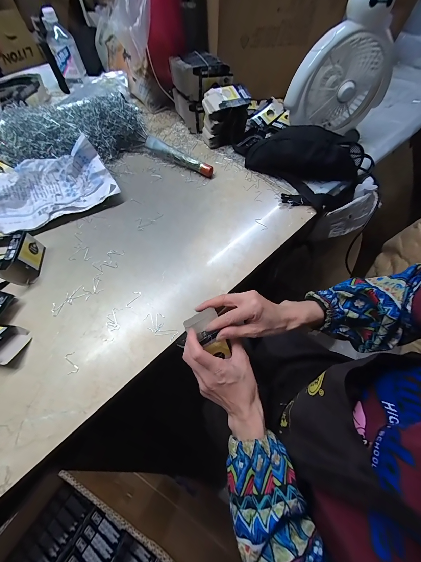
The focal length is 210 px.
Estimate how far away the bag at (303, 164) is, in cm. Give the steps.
Edge pixels: (232, 147), (374, 164)
True size ≈ 36.2 cm
Size in pixels = sqrt((374 - 232)^2 + (164 - 147)^2) = 143 px
Distance = focal length * true size / size in pixels = 210 * 36.2 / 143 = 53.2 cm
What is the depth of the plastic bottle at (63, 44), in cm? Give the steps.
Edge pixels: (44, 7), (78, 81)
True size ≈ 24.2 cm
Size in pixels = sqrt((78 - 44)^2 + (81 - 7)^2) = 81 px
Distance = focal length * true size / size in pixels = 210 * 24.2 / 81 = 62.7 cm
